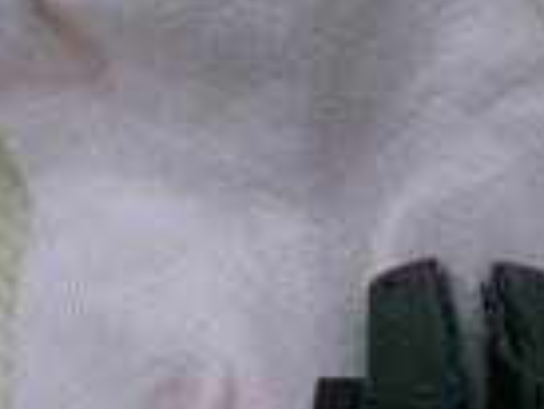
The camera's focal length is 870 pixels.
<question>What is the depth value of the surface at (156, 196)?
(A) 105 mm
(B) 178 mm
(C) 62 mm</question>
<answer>(A)</answer>
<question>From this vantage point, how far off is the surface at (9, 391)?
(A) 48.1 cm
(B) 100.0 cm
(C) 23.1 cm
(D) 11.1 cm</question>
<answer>(D)</answer>
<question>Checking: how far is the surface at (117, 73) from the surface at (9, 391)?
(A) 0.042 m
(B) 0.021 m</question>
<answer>(A)</answer>
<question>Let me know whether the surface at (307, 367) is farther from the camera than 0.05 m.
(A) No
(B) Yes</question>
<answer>(B)</answer>
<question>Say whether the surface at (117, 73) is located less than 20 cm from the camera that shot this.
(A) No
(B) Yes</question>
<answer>(B)</answer>
